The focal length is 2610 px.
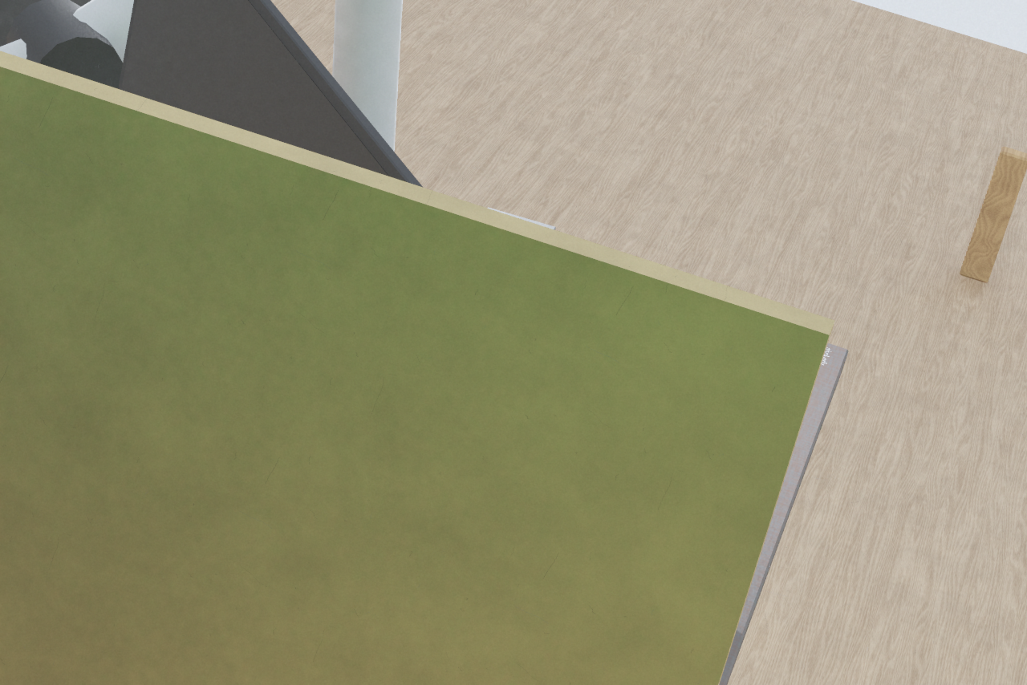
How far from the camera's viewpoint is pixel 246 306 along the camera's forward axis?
136.8 centimetres

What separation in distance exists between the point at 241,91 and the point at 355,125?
0.659 feet

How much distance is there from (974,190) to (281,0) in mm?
1513

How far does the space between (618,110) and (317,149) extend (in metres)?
3.79

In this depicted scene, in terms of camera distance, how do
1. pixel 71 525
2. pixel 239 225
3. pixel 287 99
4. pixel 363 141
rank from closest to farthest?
pixel 239 225 < pixel 71 525 < pixel 363 141 < pixel 287 99

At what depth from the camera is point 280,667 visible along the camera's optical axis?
1448 mm

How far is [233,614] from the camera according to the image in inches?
56.78

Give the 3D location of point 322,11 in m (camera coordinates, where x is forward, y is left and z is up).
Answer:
(5.513, 0.404, 0.700)

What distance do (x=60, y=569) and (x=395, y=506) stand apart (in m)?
0.21

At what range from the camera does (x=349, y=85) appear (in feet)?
7.65

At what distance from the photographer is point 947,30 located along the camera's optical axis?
644.9 centimetres

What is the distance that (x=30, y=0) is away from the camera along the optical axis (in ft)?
10.18

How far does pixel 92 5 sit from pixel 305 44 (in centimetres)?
54.9

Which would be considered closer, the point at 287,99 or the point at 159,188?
the point at 159,188

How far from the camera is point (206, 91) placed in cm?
182.2

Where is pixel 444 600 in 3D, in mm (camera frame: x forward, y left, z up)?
(1404, 37, -139)

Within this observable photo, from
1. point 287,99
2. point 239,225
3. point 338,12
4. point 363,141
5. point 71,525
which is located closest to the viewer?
point 239,225

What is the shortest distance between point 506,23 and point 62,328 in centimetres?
438.0

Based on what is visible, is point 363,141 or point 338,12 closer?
point 363,141

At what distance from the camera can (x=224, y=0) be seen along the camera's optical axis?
70.59 inches

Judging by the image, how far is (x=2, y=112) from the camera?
1.36 m

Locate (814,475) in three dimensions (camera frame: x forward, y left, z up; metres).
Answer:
(4.111, -0.475, -0.209)
